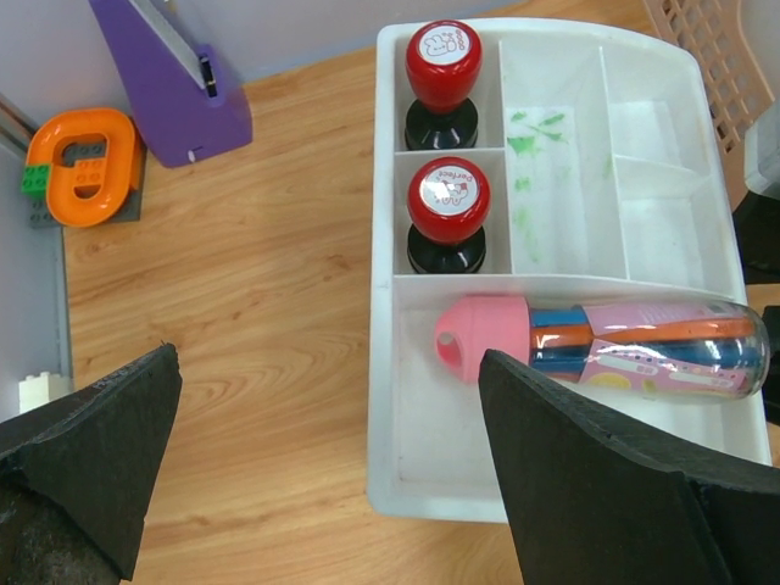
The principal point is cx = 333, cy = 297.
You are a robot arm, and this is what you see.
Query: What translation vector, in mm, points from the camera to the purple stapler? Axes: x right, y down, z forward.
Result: (-139, -186, 505)
